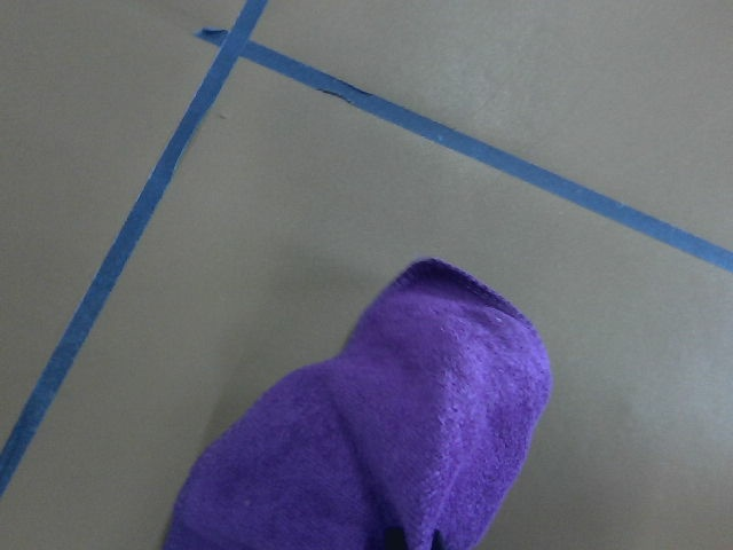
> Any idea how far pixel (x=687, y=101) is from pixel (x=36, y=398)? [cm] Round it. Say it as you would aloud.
Thirty-five centimetres.
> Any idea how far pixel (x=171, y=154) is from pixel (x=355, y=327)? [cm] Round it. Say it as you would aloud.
Twelve centimetres.
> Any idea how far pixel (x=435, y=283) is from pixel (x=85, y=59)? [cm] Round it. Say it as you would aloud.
Twenty centimetres.
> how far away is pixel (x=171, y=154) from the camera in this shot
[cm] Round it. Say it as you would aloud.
Twenty-five centimetres.
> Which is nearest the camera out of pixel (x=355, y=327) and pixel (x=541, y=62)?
Pixel (x=355, y=327).
